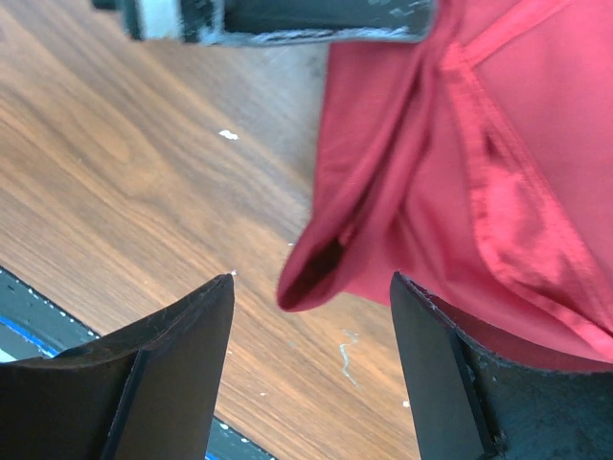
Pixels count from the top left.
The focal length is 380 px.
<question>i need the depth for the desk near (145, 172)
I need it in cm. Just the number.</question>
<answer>21.1</answer>
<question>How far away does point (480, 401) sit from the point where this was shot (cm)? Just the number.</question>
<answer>6.9</answer>
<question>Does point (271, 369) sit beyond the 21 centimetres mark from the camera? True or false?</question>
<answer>true</answer>
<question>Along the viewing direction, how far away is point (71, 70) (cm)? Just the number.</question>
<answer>18.8</answer>
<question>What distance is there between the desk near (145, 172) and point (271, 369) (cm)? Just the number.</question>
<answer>16.4</answer>
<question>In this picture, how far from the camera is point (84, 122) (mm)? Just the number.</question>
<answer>203</answer>
